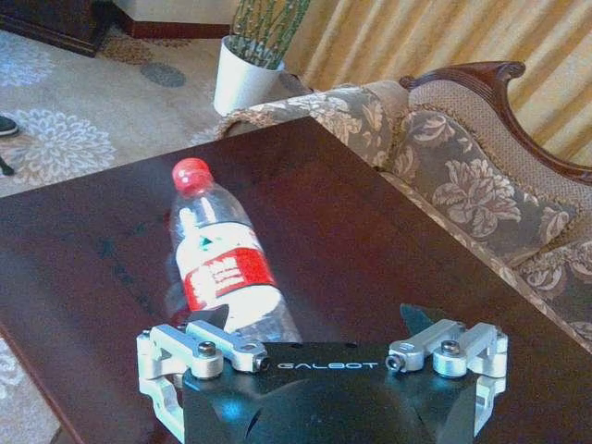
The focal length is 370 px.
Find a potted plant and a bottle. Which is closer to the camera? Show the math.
Potted plant: pixel (265, 25), depth ≈ 185.5 cm
Bottle: pixel (223, 265), depth ≈ 24.6 cm
Comparison: 24.6 < 185.5
Closer: bottle
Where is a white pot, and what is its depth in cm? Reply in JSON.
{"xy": [243, 83], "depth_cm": 183.3}
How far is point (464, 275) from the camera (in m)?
0.45
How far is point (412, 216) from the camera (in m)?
0.49
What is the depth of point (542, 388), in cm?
37.2
